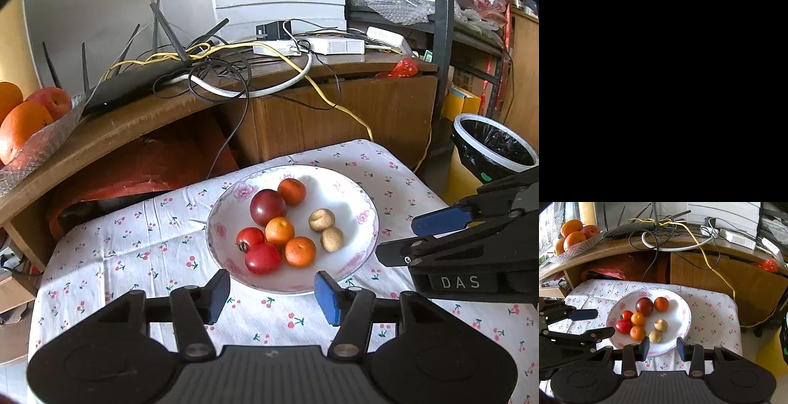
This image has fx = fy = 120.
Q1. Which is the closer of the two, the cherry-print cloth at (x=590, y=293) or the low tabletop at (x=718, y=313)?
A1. It looks like the low tabletop is nearer.

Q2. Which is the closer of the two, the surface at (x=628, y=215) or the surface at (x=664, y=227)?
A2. It looks like the surface at (x=664, y=227) is nearer.

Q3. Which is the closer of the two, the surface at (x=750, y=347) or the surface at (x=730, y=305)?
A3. It looks like the surface at (x=730, y=305) is nearer.

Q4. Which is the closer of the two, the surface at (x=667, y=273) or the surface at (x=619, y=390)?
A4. It looks like the surface at (x=619, y=390) is nearer.

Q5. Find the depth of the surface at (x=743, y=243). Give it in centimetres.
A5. It's about 27.3cm away.

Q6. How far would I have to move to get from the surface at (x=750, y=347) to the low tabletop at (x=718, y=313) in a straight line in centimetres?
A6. My estimate is 39.0cm.

